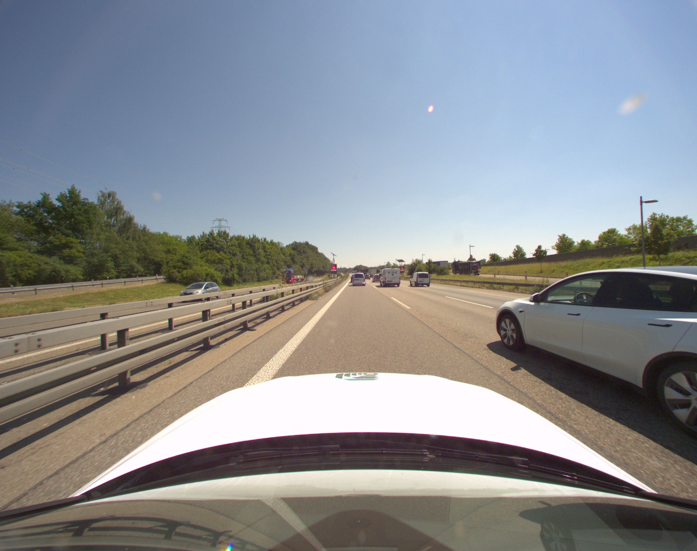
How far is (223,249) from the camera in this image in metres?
59.8

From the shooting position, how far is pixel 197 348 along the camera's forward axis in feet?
19.0

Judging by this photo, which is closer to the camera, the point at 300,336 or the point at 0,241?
the point at 300,336

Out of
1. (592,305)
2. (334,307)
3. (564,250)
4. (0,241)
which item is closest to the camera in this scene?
(592,305)

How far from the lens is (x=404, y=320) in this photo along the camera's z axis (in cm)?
861

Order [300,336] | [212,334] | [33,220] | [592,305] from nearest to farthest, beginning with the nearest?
1. [592,305]
2. [212,334]
3. [300,336]
4. [33,220]

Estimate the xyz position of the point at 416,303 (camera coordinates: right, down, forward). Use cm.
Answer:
(327, 152, 1353)

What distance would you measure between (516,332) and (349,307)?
25.6ft

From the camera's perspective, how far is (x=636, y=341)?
9.52 ft

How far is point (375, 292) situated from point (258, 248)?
194ft

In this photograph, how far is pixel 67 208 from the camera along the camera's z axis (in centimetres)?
4269

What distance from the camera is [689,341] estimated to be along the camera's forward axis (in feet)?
8.03

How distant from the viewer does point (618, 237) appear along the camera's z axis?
202ft

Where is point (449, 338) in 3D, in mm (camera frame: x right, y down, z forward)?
(2281, 1493, 6171)

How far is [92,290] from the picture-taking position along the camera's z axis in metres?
32.5

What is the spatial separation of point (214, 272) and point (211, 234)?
1442cm

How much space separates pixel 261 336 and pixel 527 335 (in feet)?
19.2

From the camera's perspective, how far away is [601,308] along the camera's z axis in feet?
11.3

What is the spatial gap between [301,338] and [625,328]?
563cm

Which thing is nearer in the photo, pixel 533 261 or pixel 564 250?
pixel 564 250

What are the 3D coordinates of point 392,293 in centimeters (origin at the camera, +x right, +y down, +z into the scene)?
(298, 152, 2001)

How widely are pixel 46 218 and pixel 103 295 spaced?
95.0 feet

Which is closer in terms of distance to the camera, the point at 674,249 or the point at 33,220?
the point at 674,249
